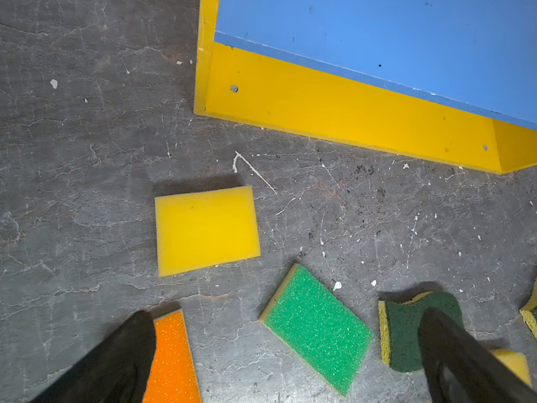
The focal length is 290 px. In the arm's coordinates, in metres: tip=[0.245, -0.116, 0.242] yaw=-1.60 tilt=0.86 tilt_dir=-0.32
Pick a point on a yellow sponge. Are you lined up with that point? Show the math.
Yellow sponge: pixel (207, 229)
Where the gripper would land if lowered vertically: (214, 295)
Error right in the picture ≈ -0.016 m
Error up in the picture ≈ 0.059 m
Picture right, in the arm's axes = (cos(yaw), sin(yaw)) = (cos(-1.60), sin(-1.60)) = (-0.029, -1.000)
Picture up, in the arm's axes = (-sin(yaw), cos(yaw)) = (1.000, -0.029)
Move = error right * picture right + error up * picture up = -0.016 * (-0.029, -1.000) + 0.059 * (1.000, -0.029) = (0.059, 0.014) m
New position = tip + move = (0.245, -0.116) + (0.059, 0.014) = (0.304, -0.102) m
Distance to move = sqrt(0.059^2 + 0.014^2) = 0.061 m
Lined up (within 0.02 m)? 0.061 >= 0.02, so no
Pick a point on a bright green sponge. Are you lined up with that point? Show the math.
Bright green sponge: pixel (317, 326)
Where the gripper would land if lowered vertically: (214, 295)
Error right in the picture ≈ 0.108 m
Error up in the picture ≈ -0.030 m
Picture right, in the arm's axes = (cos(yaw), sin(yaw)) = (cos(-1.60), sin(-1.60)) = (-0.029, -1.000)
Picture up, in the arm's axes = (-sin(yaw), cos(yaw)) = (1.000, -0.029)
Move = error right * picture right + error up * picture up = 0.108 * (-0.029, -1.000) + (-0.030) * (1.000, -0.029) = (-0.033, -0.107) m
New position = tip + move = (0.245, -0.116) + (-0.033, -0.107) = (0.212, -0.223) m
Distance to move = sqrt((-0.033)^2 + (-0.107)^2) = 0.112 m
Lined up (within 0.02 m)? 0.112 >= 0.02, so no
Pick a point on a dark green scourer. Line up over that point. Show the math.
Dark green scourer: pixel (397, 335)
Where the gripper would land if lowered vertically: (214, 295)
Error right in the picture ≈ 0.207 m
Error up in the picture ≈ -0.043 m
Picture right, in the arm's axes = (cos(yaw), sin(yaw)) = (cos(-1.60), sin(-1.60)) = (-0.029, -1.000)
Picture up, in the arm's axes = (-sin(yaw), cos(yaw)) = (1.000, -0.029)
Move = error right * picture right + error up * picture up = 0.207 * (-0.029, -1.000) + (-0.043) * (1.000, -0.029) = (-0.049, -0.206) m
New position = tip + move = (0.245, -0.116) + (-0.049, -0.206) = (0.196, -0.322) m
Distance to move = sqrt((-0.049)^2 + (-0.206)^2) = 0.212 m
Lined up before the move (within 0.02 m)? 0.212 >= 0.02, so no
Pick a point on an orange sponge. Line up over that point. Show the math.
Orange sponge: pixel (168, 374)
Where the gripper would land if lowered vertically: (214, 295)
Error right in the picture ≈ -0.037 m
Error up in the picture ≈ -0.059 m
Picture right, in the arm's axes = (cos(yaw), sin(yaw)) = (cos(-1.60), sin(-1.60)) = (-0.029, -1.000)
Picture up, in the arm's axes = (-sin(yaw), cos(yaw)) = (1.000, -0.029)
Move = error right * picture right + error up * picture up = -0.037 * (-0.029, -1.000) + (-0.059) * (1.000, -0.029) = (-0.058, 0.039) m
New position = tip + move = (0.245, -0.116) + (-0.058, 0.039) = (0.187, -0.077) m
Distance to move = sqrt((-0.058)^2 + 0.039^2) = 0.070 m
Lined up before the move (within 0.02 m)? 0.070 >= 0.02, so no
